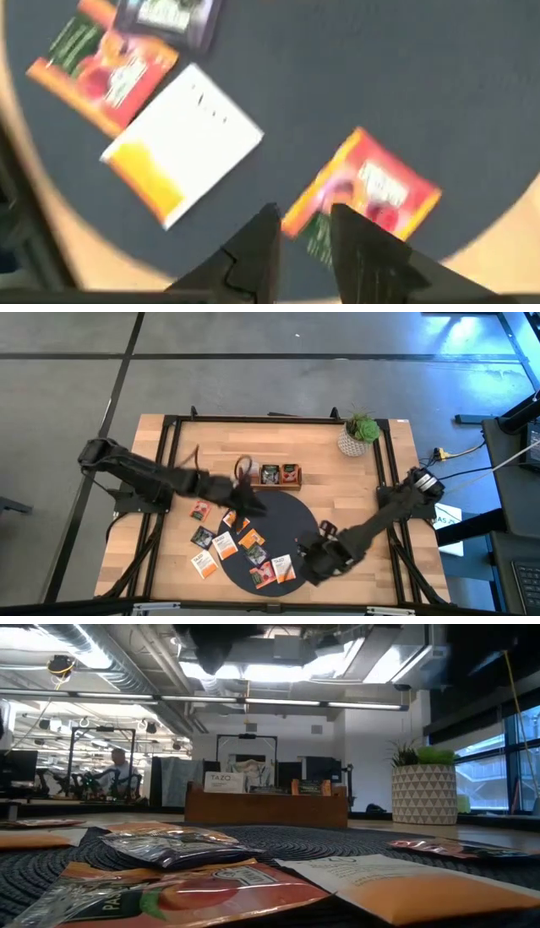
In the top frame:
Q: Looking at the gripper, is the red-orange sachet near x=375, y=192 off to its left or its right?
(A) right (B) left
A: A
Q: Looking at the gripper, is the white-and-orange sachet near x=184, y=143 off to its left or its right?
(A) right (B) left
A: B
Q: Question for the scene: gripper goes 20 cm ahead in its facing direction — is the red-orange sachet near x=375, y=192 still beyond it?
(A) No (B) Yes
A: A
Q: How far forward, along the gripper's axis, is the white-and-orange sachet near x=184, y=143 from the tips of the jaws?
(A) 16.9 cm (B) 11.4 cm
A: B
